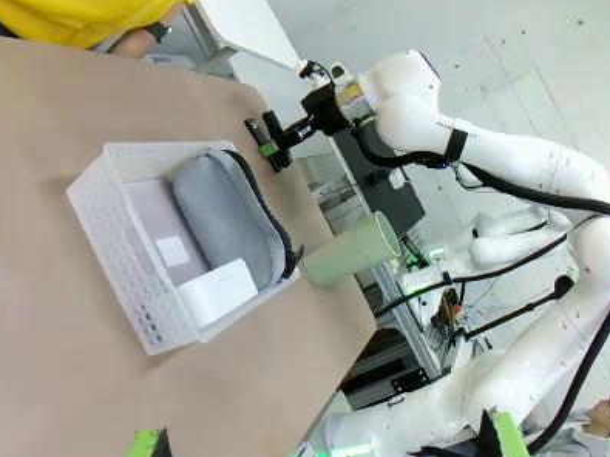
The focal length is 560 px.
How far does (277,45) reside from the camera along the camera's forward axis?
1563 mm

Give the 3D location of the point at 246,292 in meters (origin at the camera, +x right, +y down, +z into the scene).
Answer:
(-0.065, 0.071, 0.618)

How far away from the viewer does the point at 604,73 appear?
254.1cm

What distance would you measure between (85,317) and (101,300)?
0.033 metres

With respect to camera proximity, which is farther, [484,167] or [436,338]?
[436,338]

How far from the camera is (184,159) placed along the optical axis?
0.705m

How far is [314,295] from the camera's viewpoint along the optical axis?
3.187 ft

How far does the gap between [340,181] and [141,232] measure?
1.563m

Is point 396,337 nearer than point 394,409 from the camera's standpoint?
No

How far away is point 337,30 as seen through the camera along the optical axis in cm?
297.7

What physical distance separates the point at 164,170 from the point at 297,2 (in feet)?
7.853

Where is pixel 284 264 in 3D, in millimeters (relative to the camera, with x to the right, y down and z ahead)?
(-25, 46, 708)

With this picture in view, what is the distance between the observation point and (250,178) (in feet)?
2.330

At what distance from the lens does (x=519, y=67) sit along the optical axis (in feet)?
8.860

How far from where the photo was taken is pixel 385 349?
2287 mm

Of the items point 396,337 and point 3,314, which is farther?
point 396,337

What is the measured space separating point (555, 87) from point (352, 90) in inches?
82.93
